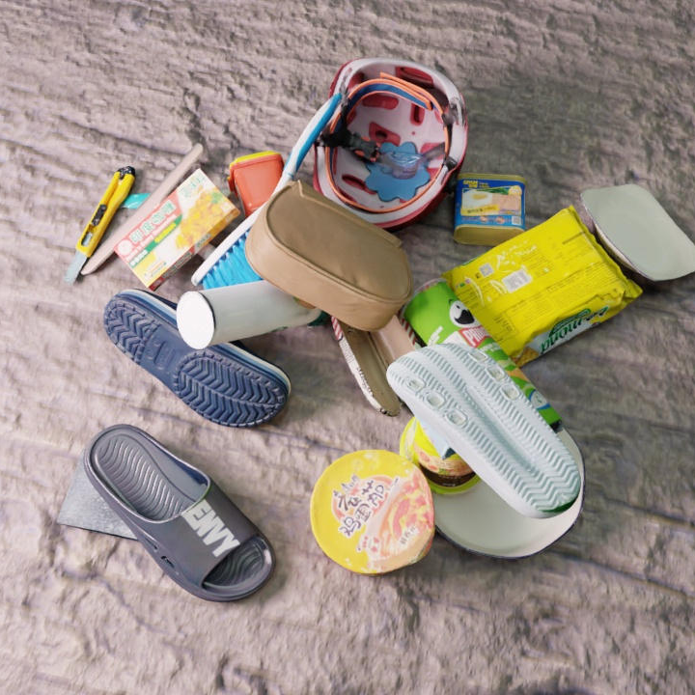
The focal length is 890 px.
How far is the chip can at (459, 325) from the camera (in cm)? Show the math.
Opposite edges: (429, 282), (556, 431)
Real span across the line of sight ≈ 23.6 cm
Span in the image = √((556 - 429)² + (431 - 282)²) = 196 px
Depth = focal length · real span / span in the image = 890 · 23.6 / 196 = 107.2 cm
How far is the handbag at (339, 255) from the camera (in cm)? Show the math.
Opposite edges: (258, 215), (407, 302)
Real span across the line of sight ≈ 20.9 cm
Span in the image = √((407 - 258)² + (302 - 215)²) = 173 px
Depth = focal length · real span / span in the image = 890 · 20.9 / 173 = 107.5 cm
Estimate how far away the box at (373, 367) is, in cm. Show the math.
Opposite edges: (335, 318), (386, 415)
Real span across the line of sight ≈ 13.9 cm
Span in the image = √((386 - 335)² + (415 - 318)²) = 110 px
Depth = focal length · real span / span in the image = 890 · 13.9 / 110 = 112.5 cm
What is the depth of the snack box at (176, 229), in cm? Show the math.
Opposite edges: (132, 271), (219, 190)
Real span across the line of sight ≈ 15.6 cm
Span in the image = √((219 - 132)² + (271 - 190)²) = 119 px
Depth = focal length · real span / span in the image = 890 · 15.6 / 119 = 116.7 cm
